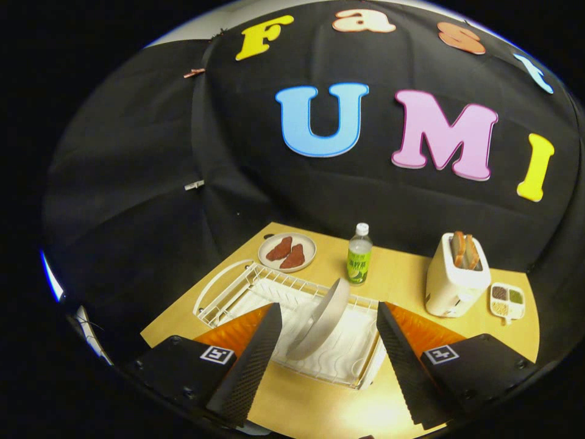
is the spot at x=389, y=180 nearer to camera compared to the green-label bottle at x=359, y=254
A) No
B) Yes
A
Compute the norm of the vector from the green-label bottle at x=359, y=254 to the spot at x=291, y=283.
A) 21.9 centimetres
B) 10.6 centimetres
A
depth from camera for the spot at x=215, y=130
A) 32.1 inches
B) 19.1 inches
A
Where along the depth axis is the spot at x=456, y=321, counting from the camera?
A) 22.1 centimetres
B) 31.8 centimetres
B
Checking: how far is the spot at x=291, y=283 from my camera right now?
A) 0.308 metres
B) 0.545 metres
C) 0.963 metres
B
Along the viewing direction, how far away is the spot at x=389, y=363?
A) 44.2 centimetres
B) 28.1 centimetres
B
